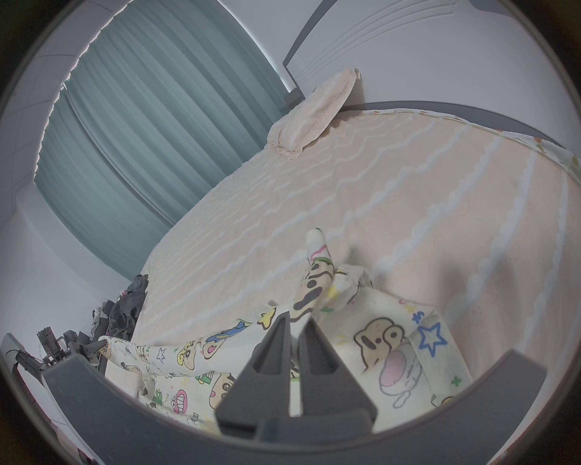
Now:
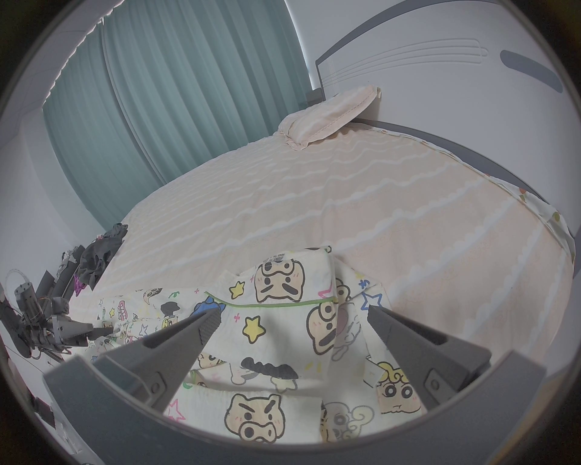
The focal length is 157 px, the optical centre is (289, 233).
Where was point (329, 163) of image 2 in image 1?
[332, 165]
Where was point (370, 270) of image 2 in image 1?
[420, 293]
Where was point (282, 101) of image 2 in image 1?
[263, 113]
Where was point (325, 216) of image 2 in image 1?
[349, 234]
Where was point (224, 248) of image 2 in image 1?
[246, 294]
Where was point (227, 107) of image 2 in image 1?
[212, 135]
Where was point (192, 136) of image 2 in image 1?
[187, 171]
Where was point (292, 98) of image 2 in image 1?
[271, 107]
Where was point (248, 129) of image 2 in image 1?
[238, 149]
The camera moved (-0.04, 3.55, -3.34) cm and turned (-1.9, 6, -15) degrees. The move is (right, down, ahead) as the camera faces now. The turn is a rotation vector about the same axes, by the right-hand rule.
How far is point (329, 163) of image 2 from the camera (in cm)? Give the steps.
Match in image 1: (332, 165)
Lens distortion: small
With the camera's turn undone = (332, 165) rotated by (1.9, -6, 15) degrees = (332, 172)
Parallax in y = 172 - 163 = 9 px, too small to triangulate
Depth ~ 36.2 cm
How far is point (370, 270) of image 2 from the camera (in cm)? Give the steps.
Match in image 1: (420, 293)
Lens distortion: too large to triangulate
Depth ~ 15.0 cm
